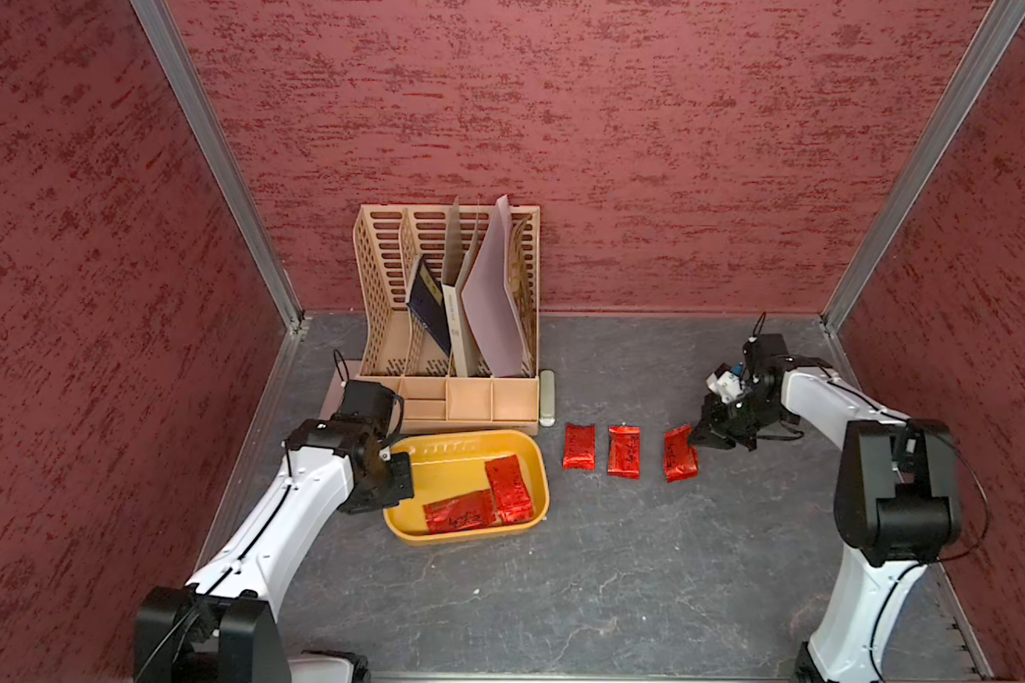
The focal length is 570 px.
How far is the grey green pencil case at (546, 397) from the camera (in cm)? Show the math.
Actual size ≈ 11.1 cm
Opposite edges: (546, 368), (546, 426)
Size in pixels = 426 − 368 = 58 px
Distance = focal length × actual size ÷ size in pixels = 570 × 11.1 ÷ 58 = 109.1 cm
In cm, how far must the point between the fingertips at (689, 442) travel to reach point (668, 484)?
8.2
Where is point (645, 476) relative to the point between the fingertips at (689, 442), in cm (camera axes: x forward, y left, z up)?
0.4, 7.5, -6.0
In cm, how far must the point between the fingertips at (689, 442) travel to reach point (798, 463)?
20.9
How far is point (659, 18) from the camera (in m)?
0.809
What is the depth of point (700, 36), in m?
0.828
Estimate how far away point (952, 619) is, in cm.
86.8
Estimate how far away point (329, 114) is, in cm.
92.4
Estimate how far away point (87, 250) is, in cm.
70.4
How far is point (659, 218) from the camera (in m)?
1.081
